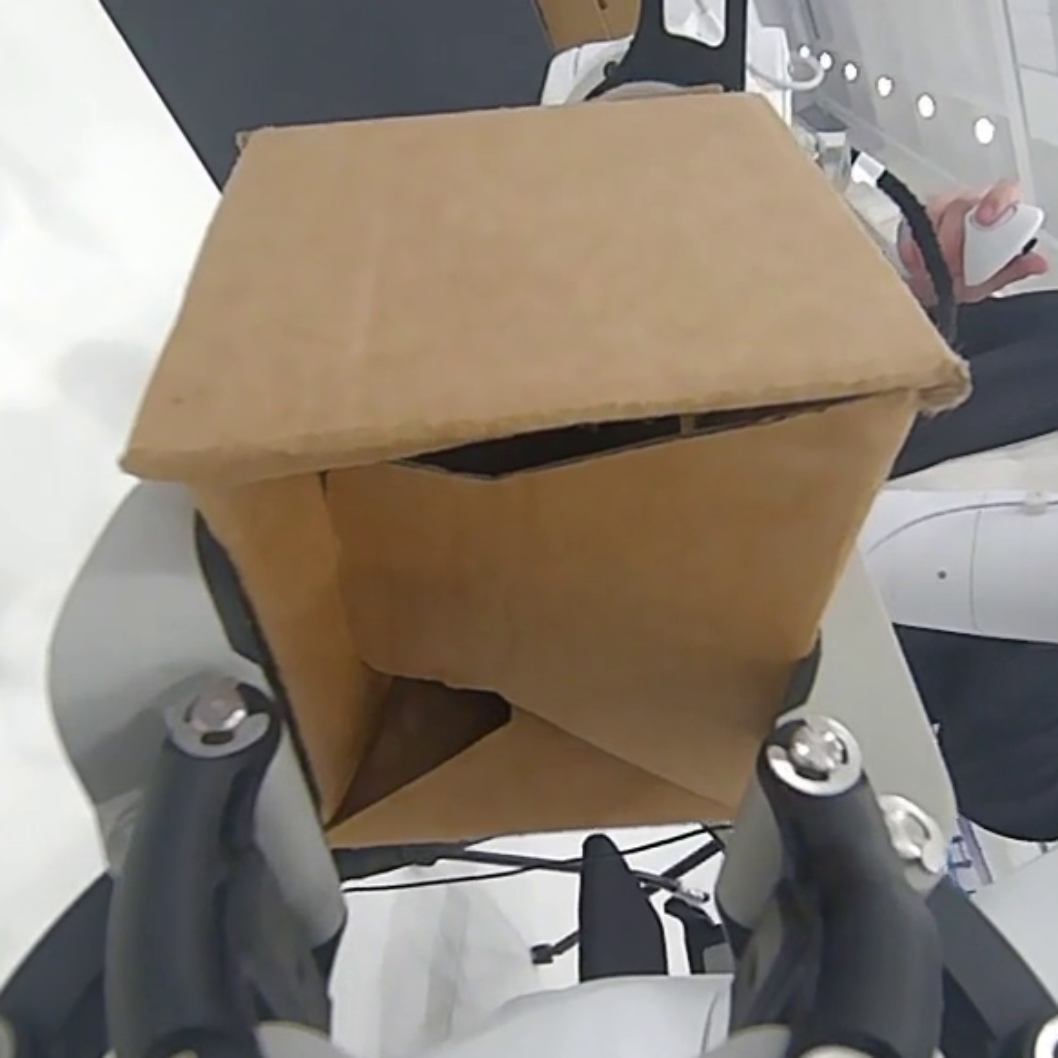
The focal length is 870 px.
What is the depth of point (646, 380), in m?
0.085
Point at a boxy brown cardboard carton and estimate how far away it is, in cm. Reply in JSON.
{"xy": [534, 418], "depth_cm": 8.3}
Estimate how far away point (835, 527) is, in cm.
10.0
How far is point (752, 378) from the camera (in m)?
0.084
